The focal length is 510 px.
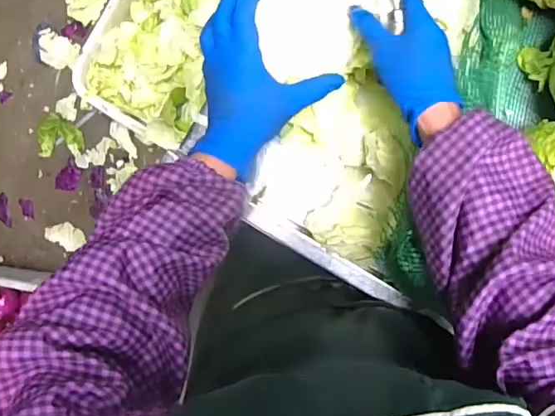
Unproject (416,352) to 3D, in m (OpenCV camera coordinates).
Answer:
(0.113, 0.119, 0.395)

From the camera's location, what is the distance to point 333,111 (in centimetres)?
53.2

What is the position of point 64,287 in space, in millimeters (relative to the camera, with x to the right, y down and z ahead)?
(-160, 62, 358)

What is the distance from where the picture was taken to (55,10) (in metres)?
1.340

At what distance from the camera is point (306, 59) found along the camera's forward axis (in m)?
0.453

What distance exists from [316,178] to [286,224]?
6.0cm

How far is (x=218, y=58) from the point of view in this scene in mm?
449

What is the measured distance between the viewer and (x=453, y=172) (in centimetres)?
35.9

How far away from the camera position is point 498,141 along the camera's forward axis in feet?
1.191

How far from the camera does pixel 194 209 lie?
40.1cm

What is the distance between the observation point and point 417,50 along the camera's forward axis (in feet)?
1.359

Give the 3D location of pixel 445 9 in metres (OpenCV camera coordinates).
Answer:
(0.190, -0.222, 0.521)

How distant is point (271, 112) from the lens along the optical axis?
1.477ft
